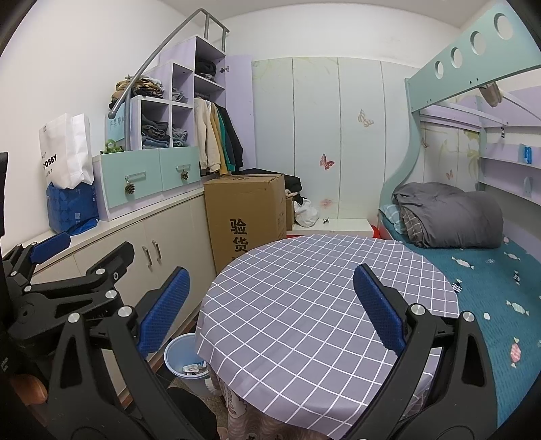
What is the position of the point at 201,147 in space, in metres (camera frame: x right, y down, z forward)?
(-0.473, -0.413, 1.317)

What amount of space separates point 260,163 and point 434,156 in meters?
1.63

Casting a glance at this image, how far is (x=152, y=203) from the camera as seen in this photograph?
98.5 centimetres

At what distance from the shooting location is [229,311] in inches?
14.00

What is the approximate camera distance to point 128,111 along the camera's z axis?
30.85 inches

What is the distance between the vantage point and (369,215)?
5.675ft

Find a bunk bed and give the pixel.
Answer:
(473, 271)

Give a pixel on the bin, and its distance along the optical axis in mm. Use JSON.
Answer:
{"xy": [181, 357], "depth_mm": 713}

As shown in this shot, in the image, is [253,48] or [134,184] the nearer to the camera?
[134,184]

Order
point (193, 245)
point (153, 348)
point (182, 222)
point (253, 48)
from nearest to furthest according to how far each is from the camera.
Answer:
1. point (153, 348)
2. point (182, 222)
3. point (193, 245)
4. point (253, 48)

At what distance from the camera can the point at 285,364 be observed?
0.24 m

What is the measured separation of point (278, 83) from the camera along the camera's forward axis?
161.9 cm

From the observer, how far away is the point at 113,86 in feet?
2.90

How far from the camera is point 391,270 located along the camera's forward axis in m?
0.44

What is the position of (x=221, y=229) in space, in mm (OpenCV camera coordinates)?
(-313, 134, 1291)

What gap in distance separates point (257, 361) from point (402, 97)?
2.01 m

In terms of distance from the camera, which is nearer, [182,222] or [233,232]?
[182,222]

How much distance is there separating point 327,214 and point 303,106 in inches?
38.58

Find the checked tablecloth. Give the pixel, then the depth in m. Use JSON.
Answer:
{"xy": [314, 305], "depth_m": 0.364}

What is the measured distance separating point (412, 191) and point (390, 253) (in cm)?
117.3
